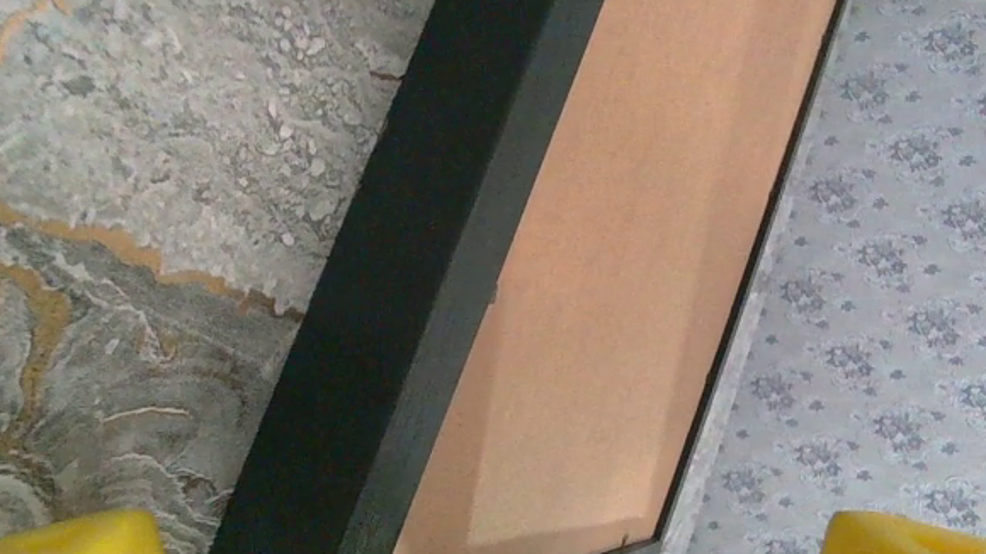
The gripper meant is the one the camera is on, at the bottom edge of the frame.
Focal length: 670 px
Looking at the image, is the brown backing board at (572, 408) situated on the gripper's left or right?
Answer: Right.
Along the approach direction, how far is the brown backing board at (572, 408) past the fingertips?
Answer: 4.3 inches.
